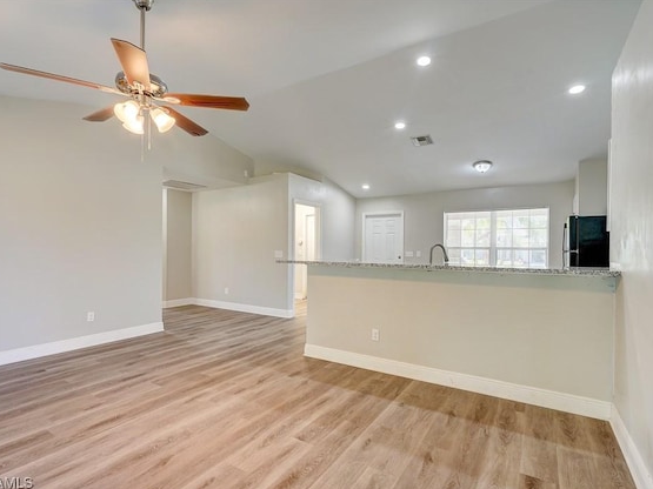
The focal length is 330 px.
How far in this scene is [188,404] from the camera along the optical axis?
2.53 m

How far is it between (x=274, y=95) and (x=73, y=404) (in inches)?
144

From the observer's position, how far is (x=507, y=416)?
235cm

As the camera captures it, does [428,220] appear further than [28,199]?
Yes

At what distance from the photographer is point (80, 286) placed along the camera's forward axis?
397 centimetres

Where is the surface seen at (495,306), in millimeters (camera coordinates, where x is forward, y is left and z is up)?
(2691, -1382, -504)

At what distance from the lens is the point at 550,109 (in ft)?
12.4

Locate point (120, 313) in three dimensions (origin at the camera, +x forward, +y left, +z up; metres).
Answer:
(4.34, 2.69, -0.90)

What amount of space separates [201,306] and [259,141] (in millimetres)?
3476

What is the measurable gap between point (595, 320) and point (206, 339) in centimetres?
409

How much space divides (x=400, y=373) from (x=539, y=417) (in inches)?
43.8

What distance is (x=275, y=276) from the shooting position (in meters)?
5.72

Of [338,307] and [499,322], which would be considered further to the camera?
[338,307]

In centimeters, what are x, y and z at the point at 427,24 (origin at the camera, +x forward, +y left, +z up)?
(264, -80, 175)

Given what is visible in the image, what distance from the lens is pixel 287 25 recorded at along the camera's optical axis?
8.49 ft

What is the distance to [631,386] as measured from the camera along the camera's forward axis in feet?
6.18

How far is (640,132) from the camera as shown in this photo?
1.77m

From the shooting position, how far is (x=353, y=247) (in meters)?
7.82

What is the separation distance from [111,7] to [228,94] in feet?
5.31

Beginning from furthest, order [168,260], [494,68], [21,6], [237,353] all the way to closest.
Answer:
1. [168,260]
2. [237,353]
3. [494,68]
4. [21,6]

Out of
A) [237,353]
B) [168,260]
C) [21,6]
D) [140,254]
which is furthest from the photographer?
[168,260]

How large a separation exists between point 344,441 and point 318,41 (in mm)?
3052

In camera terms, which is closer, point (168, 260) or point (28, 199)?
point (28, 199)
